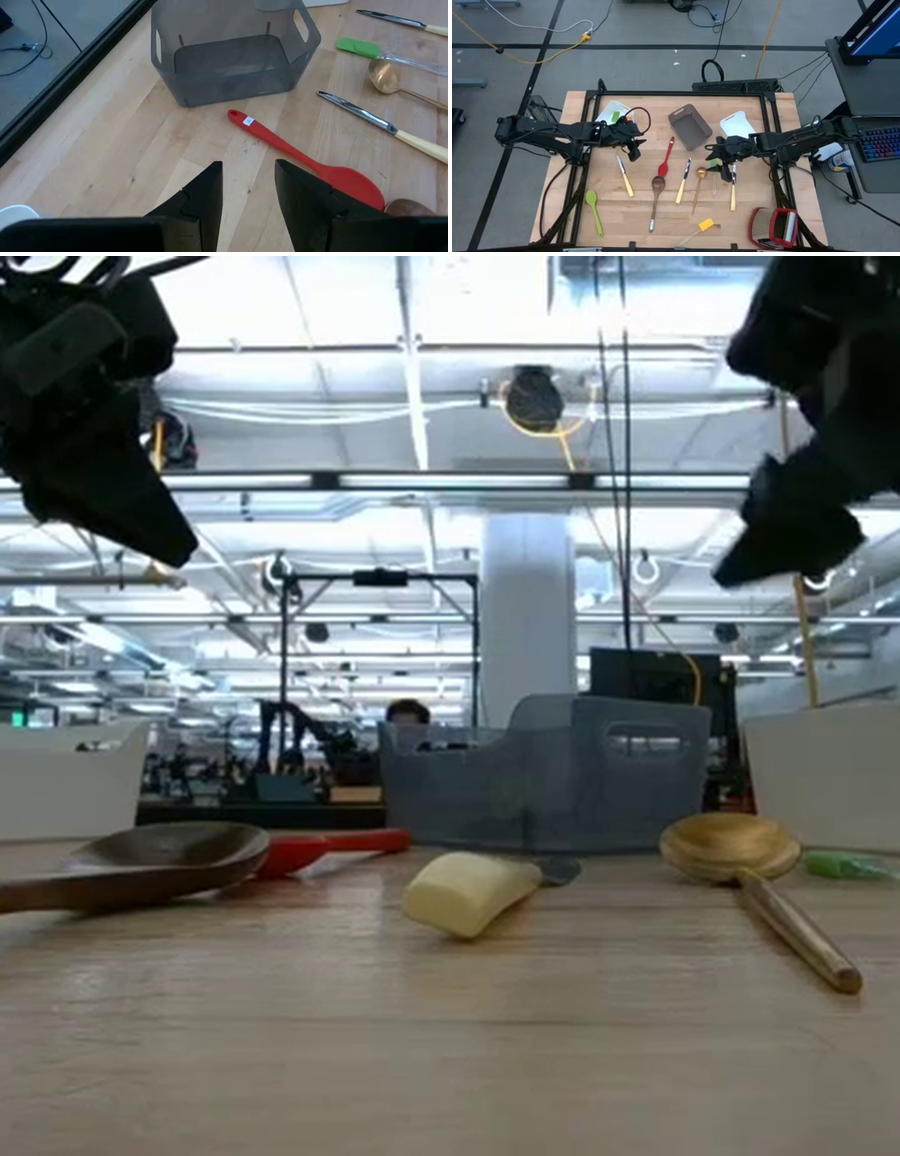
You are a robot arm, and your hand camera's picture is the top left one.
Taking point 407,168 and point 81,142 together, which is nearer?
point 407,168

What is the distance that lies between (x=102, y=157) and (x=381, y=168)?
1.108 feet

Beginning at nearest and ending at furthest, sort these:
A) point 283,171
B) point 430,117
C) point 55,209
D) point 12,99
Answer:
point 283,171 → point 55,209 → point 430,117 → point 12,99

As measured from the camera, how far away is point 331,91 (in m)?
0.32

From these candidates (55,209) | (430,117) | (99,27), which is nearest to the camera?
(55,209)

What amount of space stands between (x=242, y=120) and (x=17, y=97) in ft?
5.85

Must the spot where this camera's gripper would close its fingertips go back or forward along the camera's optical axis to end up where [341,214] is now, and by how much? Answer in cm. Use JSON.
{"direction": "back", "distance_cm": 5.2}

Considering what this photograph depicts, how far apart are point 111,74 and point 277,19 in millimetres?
273

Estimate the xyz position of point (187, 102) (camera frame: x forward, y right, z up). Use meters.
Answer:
(0.304, -0.052, 0.035)

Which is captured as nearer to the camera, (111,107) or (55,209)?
(55,209)

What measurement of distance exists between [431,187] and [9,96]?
2024mm

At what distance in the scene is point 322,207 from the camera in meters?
0.06

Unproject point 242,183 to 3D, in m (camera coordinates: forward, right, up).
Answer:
(0.260, 0.019, -0.064)

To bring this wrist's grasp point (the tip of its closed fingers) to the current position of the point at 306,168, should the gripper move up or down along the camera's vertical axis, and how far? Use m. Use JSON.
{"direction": "down", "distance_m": 0.028}

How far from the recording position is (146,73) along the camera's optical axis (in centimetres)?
35.0

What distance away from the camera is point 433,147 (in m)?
0.26

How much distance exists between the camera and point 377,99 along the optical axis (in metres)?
0.31

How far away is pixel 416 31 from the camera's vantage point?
36.3cm

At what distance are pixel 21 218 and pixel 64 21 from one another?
2.16m

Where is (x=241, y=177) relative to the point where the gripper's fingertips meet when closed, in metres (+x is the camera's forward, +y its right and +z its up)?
(0.155, 0.008, -0.038)

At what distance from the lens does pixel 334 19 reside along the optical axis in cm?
38.8

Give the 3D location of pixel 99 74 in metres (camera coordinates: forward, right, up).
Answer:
(0.355, -0.199, 0.085)

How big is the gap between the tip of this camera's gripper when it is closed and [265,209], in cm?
15.6

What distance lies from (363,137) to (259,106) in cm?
13.6

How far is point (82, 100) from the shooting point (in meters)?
0.33

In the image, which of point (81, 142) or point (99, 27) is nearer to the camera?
point (81, 142)

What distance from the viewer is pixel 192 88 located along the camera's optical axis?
279 mm
